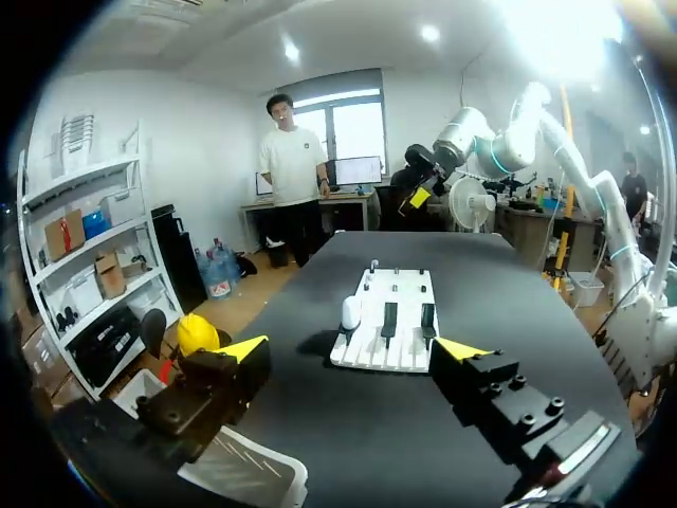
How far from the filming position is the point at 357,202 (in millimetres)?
2299

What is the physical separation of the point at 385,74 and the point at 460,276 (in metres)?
3.14

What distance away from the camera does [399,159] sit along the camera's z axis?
106.65 inches

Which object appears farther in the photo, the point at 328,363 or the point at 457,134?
the point at 457,134

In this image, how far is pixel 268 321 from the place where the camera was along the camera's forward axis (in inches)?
15.54

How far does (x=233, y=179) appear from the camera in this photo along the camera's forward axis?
251.5 centimetres

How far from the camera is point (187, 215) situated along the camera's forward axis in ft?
6.21

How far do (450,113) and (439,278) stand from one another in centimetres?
283.8

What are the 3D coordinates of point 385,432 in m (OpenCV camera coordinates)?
(0.040, 0.187, 0.184)

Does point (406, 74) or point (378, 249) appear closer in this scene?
point (378, 249)

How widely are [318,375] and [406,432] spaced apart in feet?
0.46

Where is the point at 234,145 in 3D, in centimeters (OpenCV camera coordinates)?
(-154.1, -153.0, 243.4)

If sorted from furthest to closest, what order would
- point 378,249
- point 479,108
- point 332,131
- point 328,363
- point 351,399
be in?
point 332,131 → point 479,108 → point 378,249 → point 328,363 → point 351,399

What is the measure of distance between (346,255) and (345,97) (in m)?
3.02

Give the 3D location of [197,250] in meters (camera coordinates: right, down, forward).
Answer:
(-1.603, -0.092, 1.966)

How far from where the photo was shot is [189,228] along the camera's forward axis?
6.378 feet

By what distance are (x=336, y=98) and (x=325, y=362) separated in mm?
3423

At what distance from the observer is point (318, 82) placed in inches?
97.40

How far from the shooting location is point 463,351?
79 millimetres

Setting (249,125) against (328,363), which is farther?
(249,125)

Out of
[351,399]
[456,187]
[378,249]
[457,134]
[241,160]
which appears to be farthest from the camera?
[241,160]

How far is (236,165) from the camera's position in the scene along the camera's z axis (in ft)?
8.32

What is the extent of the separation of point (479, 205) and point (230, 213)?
2.69 meters
